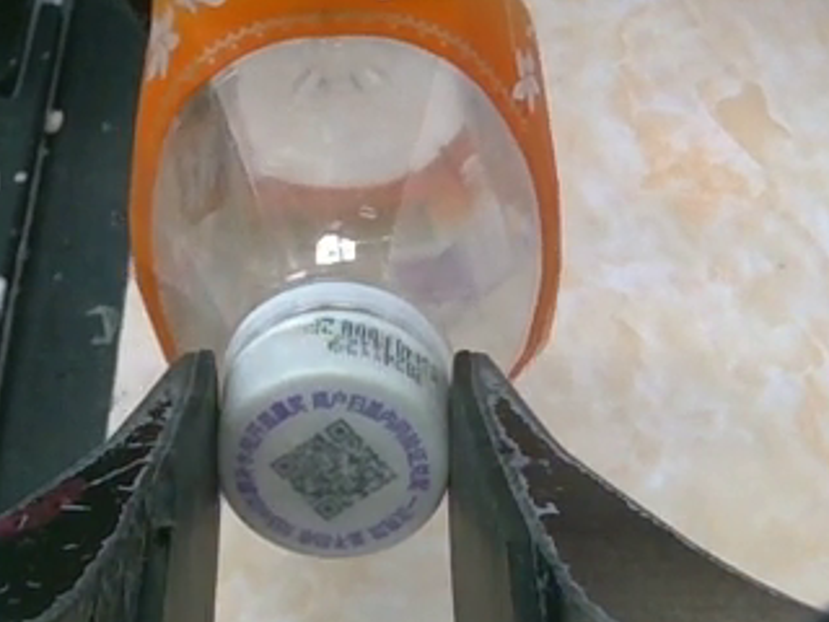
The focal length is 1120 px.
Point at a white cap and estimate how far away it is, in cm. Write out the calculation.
Location: (335, 452)
Edge pixels: (335, 283), (335, 555)
Apparent size = 555 - 283 = 272 px
Actual size ~ 3.5 cm
Depth = focal length * actual size / apparent size = 1120 * 3.5 / 272 = 14.4 cm
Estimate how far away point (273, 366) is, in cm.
13.4
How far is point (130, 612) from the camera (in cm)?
7.3
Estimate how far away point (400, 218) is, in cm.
16.2
